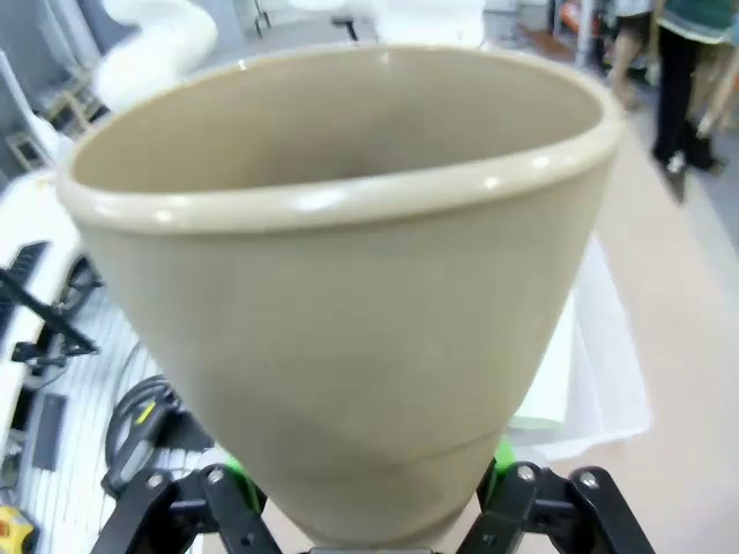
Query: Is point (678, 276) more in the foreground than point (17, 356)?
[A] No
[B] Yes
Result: [B] Yes
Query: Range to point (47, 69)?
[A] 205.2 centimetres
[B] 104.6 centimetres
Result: [A] 205.2 centimetres
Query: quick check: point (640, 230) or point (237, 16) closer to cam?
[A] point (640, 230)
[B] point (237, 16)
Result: [A] point (640, 230)
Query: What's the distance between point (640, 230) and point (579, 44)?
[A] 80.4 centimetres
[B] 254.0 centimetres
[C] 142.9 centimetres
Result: [B] 254.0 centimetres
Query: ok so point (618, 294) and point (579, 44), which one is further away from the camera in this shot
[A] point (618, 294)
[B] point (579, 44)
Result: [B] point (579, 44)
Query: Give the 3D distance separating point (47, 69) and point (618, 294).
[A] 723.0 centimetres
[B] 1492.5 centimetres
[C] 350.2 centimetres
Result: [C] 350.2 centimetres
